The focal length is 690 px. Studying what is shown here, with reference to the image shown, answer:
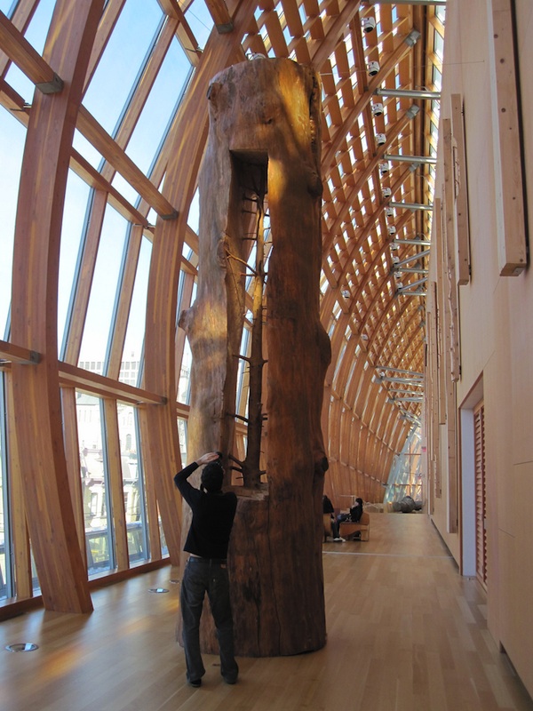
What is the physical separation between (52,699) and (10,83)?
5480 mm

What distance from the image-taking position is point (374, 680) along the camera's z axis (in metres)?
4.37

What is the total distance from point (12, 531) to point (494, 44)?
238 inches

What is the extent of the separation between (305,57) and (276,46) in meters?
0.80

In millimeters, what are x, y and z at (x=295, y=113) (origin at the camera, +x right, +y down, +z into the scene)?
(245, -2055, 5855)

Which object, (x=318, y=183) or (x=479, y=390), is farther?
(x=479, y=390)

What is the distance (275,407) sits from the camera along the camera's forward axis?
17.4 ft

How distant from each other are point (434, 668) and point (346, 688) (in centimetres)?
84

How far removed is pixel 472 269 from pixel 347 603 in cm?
383

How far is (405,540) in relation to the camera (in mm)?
14586

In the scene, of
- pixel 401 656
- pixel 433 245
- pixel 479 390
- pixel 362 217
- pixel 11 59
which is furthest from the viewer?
pixel 362 217

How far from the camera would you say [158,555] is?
10.3 metres

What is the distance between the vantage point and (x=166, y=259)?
1004 cm

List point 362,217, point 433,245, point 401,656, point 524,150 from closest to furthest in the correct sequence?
point 524,150
point 401,656
point 433,245
point 362,217

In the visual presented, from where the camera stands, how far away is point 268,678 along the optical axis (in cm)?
437

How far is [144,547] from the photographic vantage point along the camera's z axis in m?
10.2

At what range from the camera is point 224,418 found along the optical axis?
5.43 m

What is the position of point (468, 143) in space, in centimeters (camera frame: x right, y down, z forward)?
(226, -237, 772)

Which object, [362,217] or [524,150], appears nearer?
[524,150]

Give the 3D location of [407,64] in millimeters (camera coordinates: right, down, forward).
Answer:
(3637, -7514, 17812)

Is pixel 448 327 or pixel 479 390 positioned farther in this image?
pixel 448 327

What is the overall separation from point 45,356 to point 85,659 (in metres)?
2.69

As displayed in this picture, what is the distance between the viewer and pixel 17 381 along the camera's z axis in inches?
250
